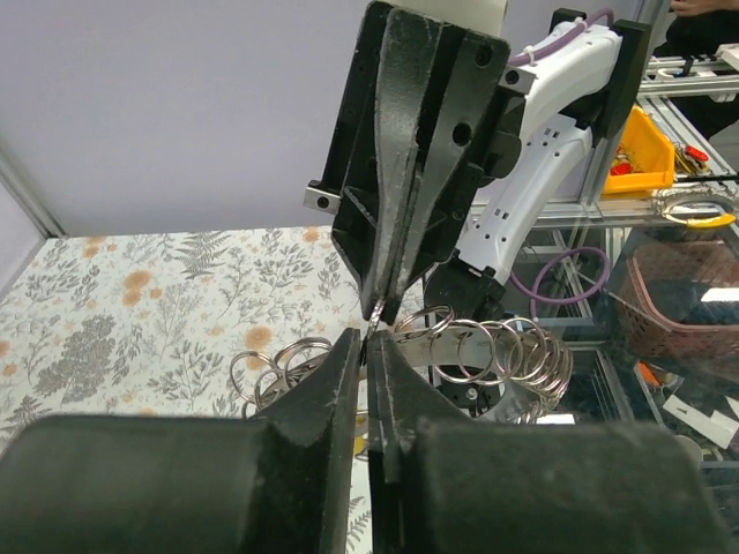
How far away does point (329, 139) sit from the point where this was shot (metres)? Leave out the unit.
0.749
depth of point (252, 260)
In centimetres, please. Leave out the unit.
76.4
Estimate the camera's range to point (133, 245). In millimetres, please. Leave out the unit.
818
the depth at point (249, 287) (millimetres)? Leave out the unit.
721
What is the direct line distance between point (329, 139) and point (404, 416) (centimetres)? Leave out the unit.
72.5
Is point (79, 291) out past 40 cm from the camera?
Yep.
